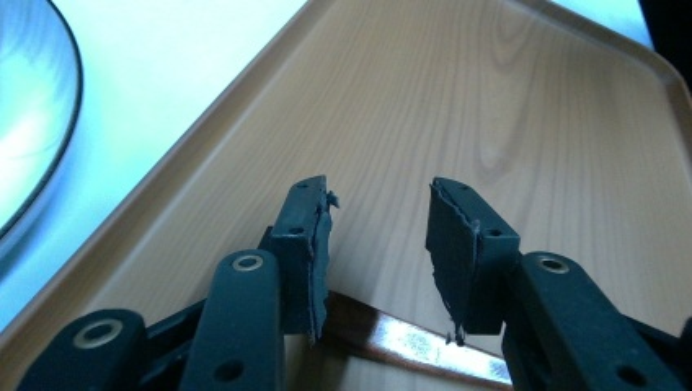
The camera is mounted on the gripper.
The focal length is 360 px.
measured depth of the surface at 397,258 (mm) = 138
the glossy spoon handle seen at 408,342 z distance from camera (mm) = 117
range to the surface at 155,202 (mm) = 122
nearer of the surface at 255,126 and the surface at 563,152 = surface at 255,126
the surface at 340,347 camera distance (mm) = 115
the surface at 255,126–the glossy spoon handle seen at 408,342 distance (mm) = 107
